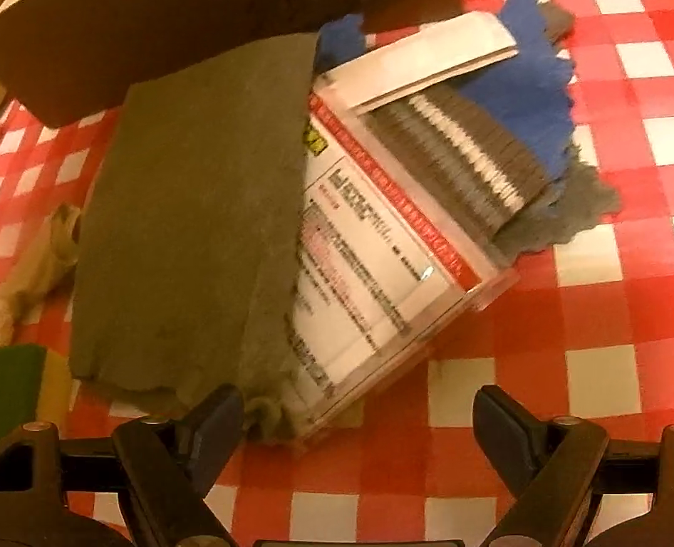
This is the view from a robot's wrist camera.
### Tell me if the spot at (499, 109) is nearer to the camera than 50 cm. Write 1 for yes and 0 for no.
1

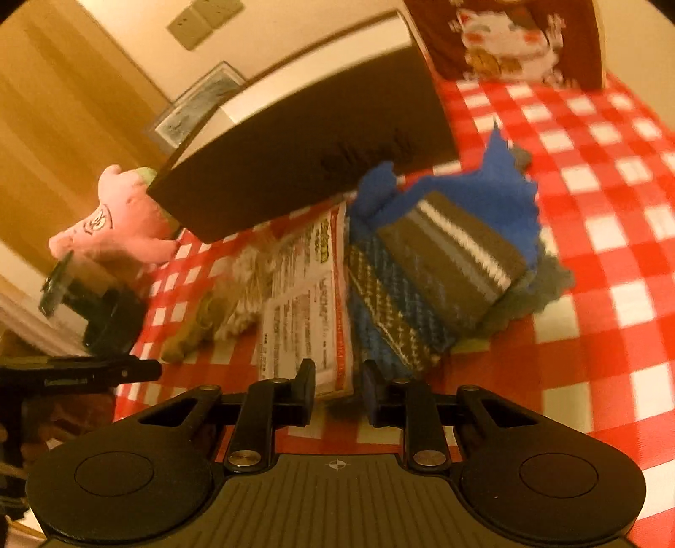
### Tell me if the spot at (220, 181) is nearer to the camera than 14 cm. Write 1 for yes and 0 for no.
0

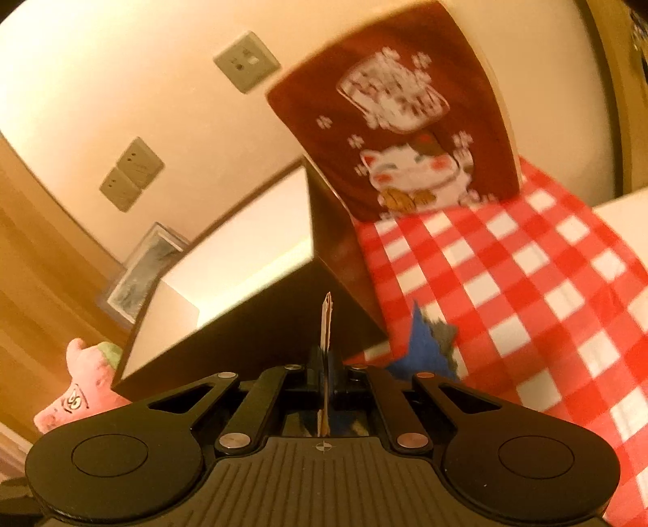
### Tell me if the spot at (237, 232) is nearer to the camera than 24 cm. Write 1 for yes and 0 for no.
0

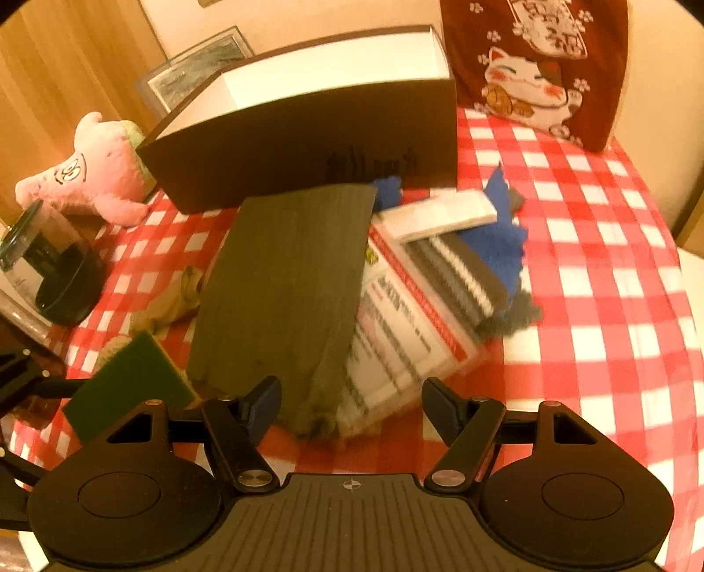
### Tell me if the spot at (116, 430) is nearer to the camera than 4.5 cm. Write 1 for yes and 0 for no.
0

